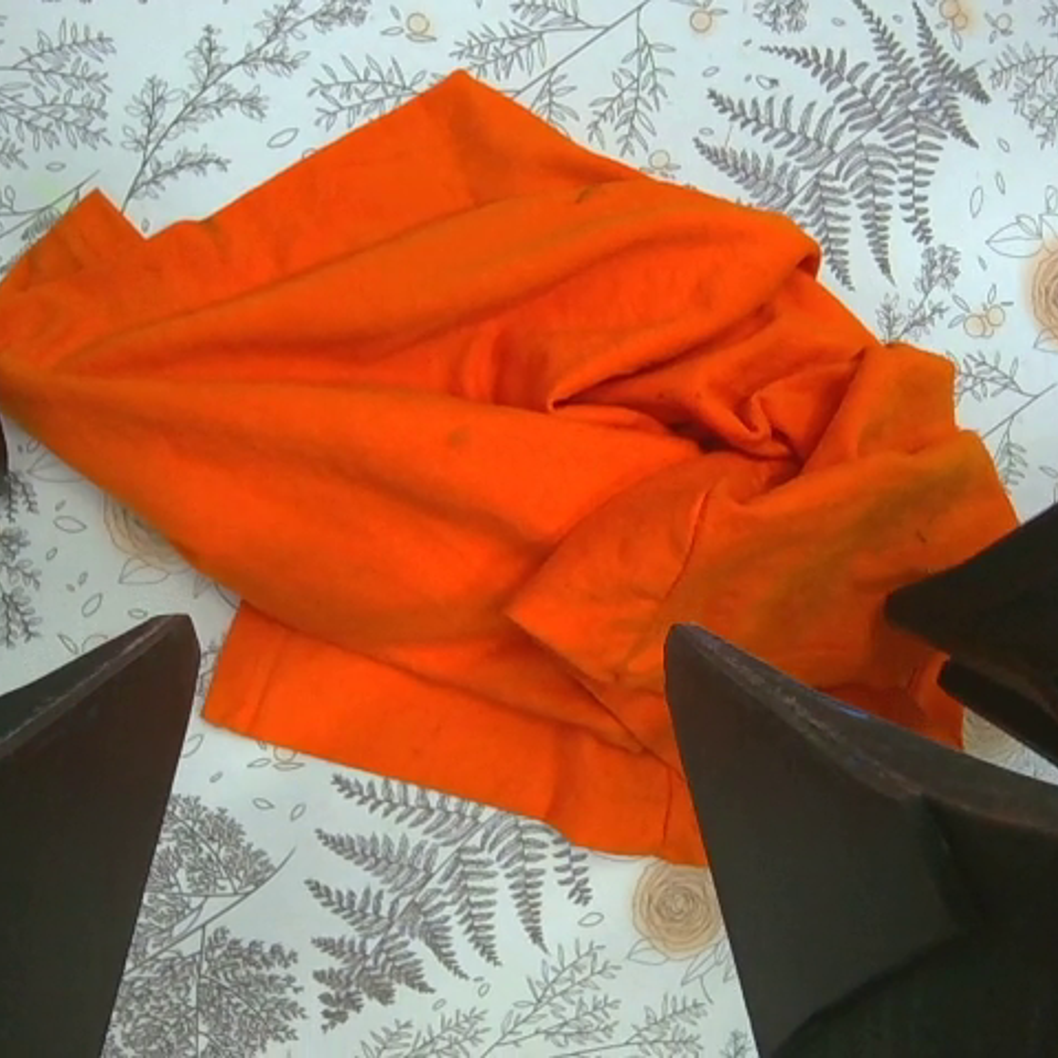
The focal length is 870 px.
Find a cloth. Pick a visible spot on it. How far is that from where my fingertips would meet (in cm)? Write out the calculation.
Where the fingertips would meet: at (426, 641), depth ~ 14.9 cm
Cloth: at (532, 406), depth ~ 26.9 cm
Forward = object depth - fingertip depth = 26.9 - 14.9 = 12.0 cm
Right of the fingertips ~ 3.2 cm
Down from the fingertips ~ -5.8 cm
Straight-line distance = sqrt(forward**2 + right**2 + down**2) = sqrt(12.0**2 + 3.2**2 + (-5.8)**2) = 13.7 cm
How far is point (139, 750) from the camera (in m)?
0.124
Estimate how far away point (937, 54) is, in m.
0.336
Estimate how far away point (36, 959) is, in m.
0.093
